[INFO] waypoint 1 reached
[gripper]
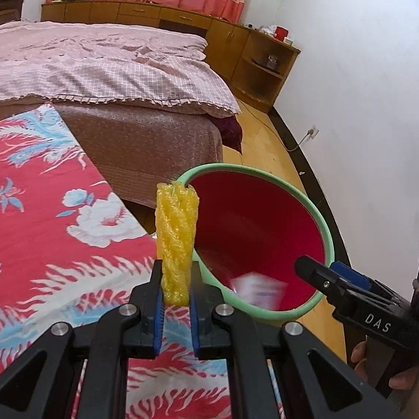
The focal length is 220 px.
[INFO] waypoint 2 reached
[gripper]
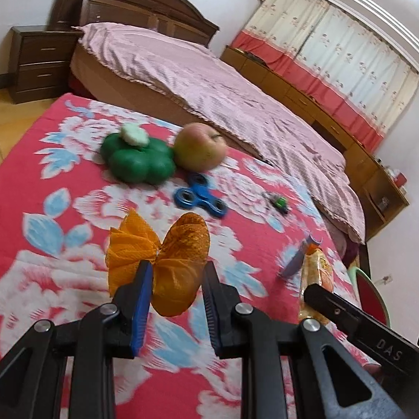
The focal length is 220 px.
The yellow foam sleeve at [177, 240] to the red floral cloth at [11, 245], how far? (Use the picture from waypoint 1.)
15.1 centimeters
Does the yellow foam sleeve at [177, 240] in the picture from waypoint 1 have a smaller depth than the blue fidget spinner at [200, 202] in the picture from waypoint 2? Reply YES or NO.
YES
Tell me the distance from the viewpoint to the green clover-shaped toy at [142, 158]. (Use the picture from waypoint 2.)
24.2 centimeters
